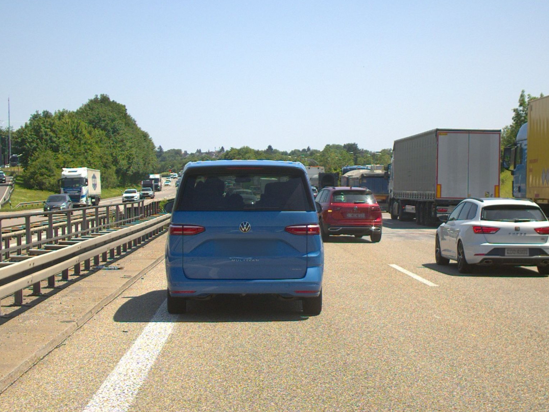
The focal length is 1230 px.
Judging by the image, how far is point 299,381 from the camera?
10.0 metres

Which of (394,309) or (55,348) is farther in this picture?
(394,309)

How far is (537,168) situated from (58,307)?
69.3ft

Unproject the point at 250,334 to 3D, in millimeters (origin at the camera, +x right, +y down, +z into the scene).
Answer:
(-261, 1366, 13183)

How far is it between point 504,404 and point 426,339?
152 inches

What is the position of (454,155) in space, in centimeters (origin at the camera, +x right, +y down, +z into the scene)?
(708, -200, 4875)

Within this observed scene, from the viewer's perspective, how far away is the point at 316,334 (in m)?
13.3

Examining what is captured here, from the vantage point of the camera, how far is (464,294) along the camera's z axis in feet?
60.3

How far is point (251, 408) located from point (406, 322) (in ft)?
19.4

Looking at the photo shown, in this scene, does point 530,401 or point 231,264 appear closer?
point 530,401

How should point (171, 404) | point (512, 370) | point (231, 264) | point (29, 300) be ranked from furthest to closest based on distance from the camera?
point (29, 300) > point (231, 264) > point (512, 370) > point (171, 404)

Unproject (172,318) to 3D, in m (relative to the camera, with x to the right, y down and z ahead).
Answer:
(-1.21, 1.33, 14.70)

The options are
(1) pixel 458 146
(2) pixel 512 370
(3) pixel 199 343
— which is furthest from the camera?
(1) pixel 458 146

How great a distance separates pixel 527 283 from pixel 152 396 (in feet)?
41.8

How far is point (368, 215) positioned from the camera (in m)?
35.8

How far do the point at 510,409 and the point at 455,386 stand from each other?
1081mm

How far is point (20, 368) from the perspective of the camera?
10.1m

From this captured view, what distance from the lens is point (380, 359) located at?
11248mm

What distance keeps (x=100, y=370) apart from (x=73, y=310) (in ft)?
14.4

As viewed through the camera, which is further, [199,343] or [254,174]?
[254,174]

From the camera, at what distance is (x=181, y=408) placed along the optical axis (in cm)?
871

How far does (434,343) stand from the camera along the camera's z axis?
12512 mm

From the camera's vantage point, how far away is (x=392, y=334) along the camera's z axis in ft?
43.6
